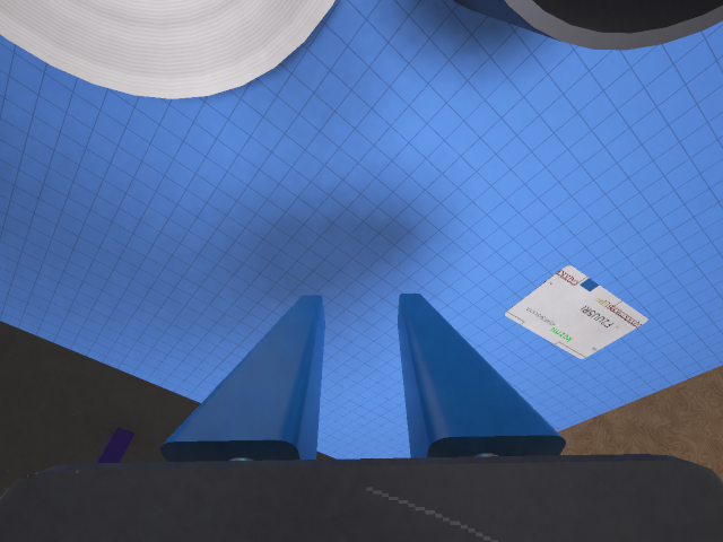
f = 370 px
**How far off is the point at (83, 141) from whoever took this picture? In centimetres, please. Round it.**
The camera is 19 centimetres from the point at (83, 141).

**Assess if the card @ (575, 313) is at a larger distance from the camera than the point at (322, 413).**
no

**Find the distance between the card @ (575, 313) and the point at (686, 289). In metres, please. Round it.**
Around 0.07 metres, point to point.

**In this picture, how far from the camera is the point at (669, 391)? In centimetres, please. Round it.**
The point at (669, 391) sits about 49 centimetres away.

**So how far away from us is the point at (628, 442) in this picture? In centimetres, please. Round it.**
About 49 centimetres from the camera.

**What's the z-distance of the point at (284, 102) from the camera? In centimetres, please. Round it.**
Close to 17 centimetres.

